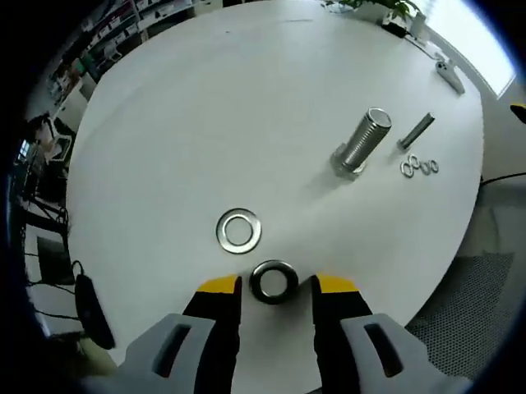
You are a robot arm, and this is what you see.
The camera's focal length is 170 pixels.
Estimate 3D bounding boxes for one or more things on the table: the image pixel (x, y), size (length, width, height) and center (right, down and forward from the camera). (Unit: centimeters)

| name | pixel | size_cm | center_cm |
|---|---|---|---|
| large silver bolt | [348, 159] | [2.4, 2.3, 6.7] | [7.0, -3.7, 11.4] |

